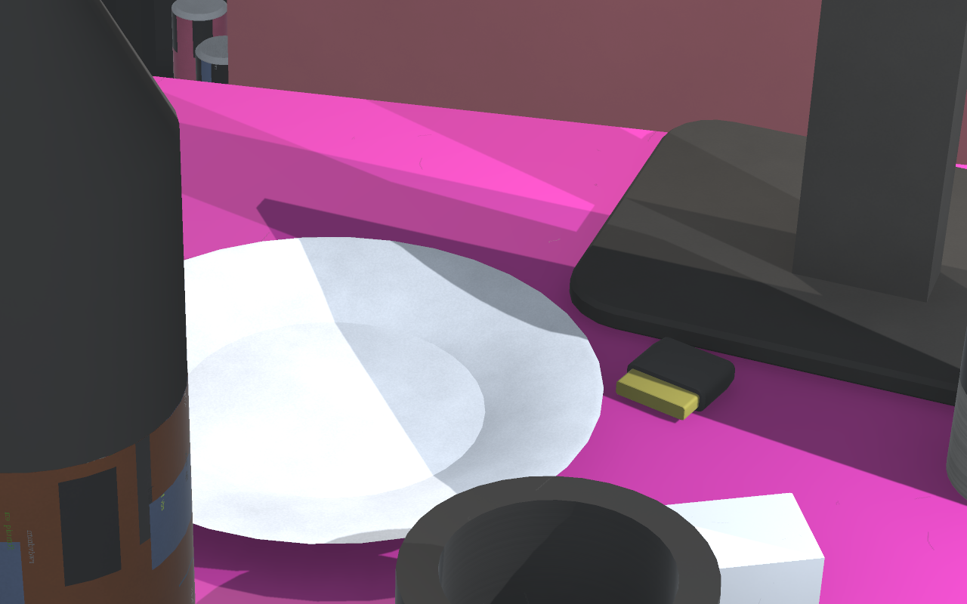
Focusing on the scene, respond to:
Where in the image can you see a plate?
(370,386)

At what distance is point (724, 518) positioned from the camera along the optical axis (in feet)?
2.997

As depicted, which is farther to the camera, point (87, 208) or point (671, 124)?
point (671, 124)

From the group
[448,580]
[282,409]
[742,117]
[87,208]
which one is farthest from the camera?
[742,117]

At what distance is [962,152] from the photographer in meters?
1.454

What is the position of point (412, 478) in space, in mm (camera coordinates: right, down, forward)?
(-26, 63, 959)

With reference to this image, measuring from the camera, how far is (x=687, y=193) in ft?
3.695

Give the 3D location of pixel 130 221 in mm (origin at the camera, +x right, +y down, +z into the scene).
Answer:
(-89, -20, 678)

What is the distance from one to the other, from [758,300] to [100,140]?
0.441 metres

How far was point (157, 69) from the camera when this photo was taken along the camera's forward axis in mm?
2657

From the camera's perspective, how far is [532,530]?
883 millimetres

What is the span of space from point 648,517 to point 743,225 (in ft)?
0.858

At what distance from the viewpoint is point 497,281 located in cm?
105.1

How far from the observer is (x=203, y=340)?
1.026 m

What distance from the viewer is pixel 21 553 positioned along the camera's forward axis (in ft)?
2.343

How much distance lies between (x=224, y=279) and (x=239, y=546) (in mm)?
154

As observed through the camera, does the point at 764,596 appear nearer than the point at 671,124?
Yes

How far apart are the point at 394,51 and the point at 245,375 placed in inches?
19.66
